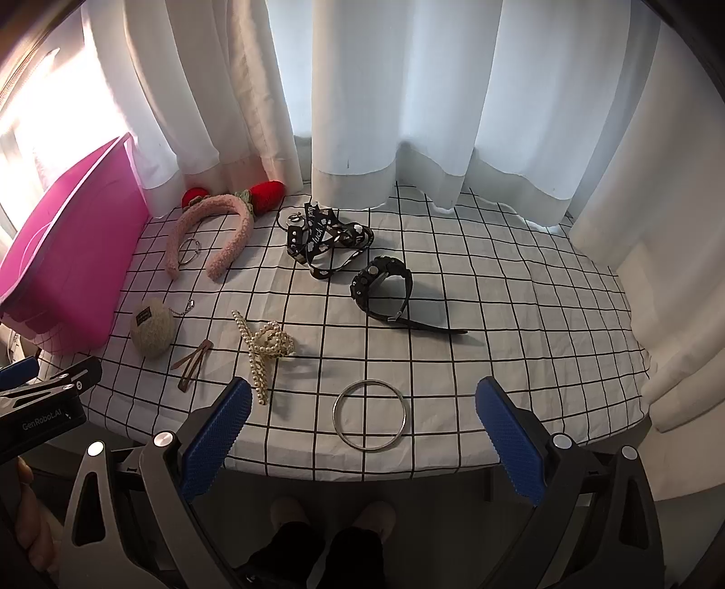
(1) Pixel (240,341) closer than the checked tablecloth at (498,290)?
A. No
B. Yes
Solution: B
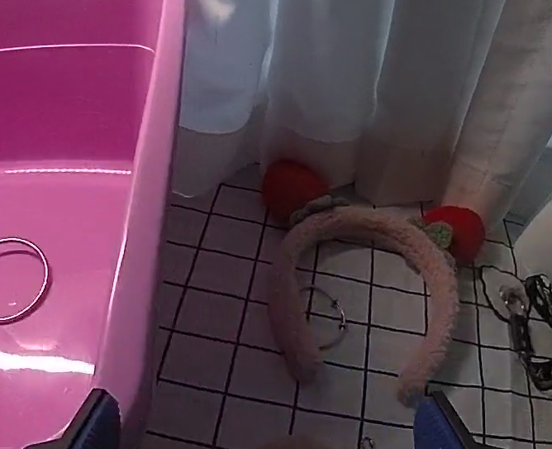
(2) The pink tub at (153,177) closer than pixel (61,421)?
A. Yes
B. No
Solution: A
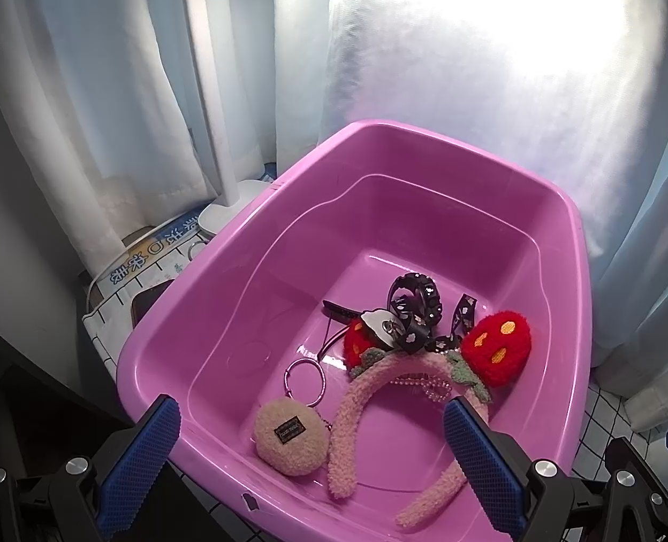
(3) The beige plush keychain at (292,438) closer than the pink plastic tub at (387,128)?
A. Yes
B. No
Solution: A
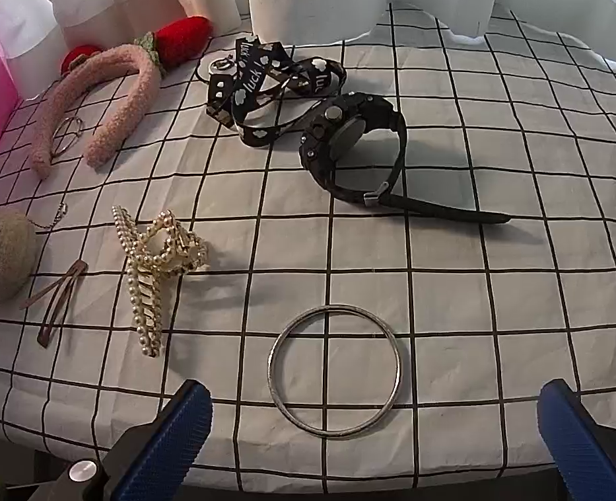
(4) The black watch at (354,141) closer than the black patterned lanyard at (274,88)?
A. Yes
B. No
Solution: A
